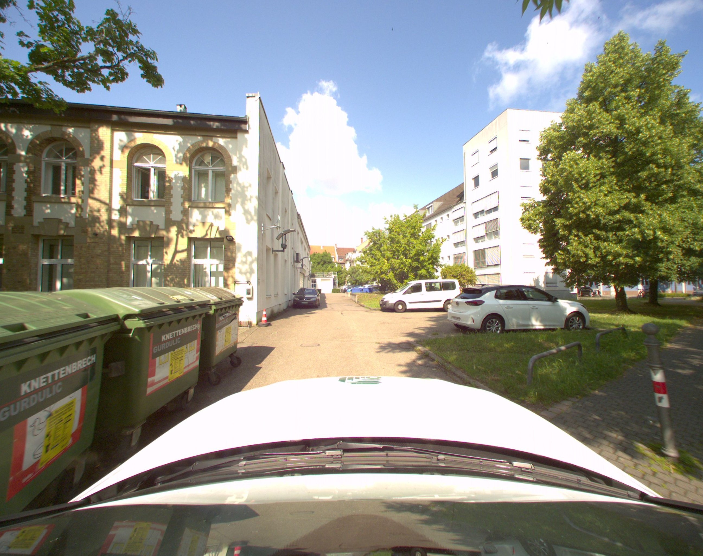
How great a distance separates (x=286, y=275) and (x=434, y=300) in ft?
30.6

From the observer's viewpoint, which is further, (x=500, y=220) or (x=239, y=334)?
(x=500, y=220)

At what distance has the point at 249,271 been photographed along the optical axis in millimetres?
10498

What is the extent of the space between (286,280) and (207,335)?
44.5 feet

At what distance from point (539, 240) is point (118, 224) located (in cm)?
2034

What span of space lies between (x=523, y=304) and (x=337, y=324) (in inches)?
244

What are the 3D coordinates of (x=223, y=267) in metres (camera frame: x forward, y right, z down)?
(10.71, -5.39, -0.38)

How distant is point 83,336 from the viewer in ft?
5.51

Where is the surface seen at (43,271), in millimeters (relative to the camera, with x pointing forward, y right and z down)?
(9719, -11552, -171)

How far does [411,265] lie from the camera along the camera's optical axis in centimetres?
2514

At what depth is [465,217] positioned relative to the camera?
3507 cm

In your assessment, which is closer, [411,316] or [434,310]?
[411,316]

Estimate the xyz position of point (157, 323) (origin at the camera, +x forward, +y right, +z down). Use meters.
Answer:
(2.59, -1.96, 0.46)

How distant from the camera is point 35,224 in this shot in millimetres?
9748

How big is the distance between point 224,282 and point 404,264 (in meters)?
16.3

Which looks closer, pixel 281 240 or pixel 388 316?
pixel 388 316

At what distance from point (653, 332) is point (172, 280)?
1629 centimetres

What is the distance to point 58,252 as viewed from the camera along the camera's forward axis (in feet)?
32.8

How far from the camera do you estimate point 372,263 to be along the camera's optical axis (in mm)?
25918

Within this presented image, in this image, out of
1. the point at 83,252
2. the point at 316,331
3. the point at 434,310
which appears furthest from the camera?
the point at 434,310

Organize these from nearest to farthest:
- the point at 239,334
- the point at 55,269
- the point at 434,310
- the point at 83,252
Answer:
the point at 239,334 → the point at 55,269 → the point at 83,252 → the point at 434,310

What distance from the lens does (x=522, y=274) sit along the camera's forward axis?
92.0 feet

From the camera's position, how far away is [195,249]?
10.4m
